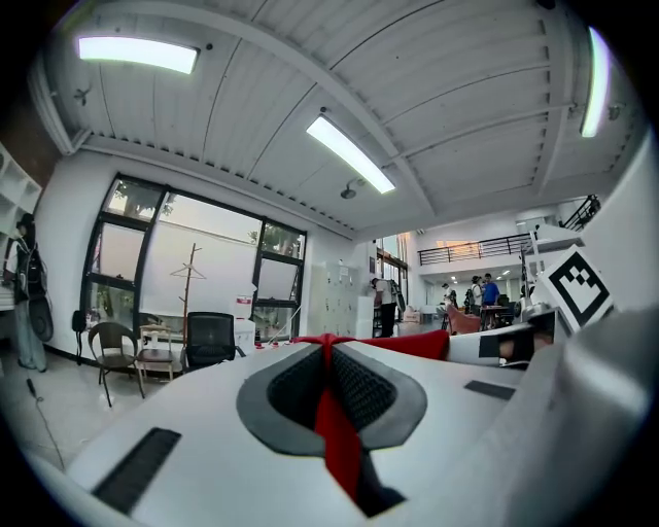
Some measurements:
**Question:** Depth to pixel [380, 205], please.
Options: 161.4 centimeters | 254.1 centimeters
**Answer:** 254.1 centimeters

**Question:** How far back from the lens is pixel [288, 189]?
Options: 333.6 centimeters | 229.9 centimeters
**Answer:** 229.9 centimeters

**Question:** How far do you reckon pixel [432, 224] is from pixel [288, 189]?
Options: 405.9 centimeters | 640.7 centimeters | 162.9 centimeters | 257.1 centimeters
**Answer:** 257.1 centimeters

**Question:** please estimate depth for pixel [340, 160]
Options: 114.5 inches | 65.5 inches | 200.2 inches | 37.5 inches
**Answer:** 65.5 inches

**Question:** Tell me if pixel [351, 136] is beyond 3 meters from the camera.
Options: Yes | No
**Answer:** No

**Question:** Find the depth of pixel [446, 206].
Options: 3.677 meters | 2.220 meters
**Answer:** 2.220 meters

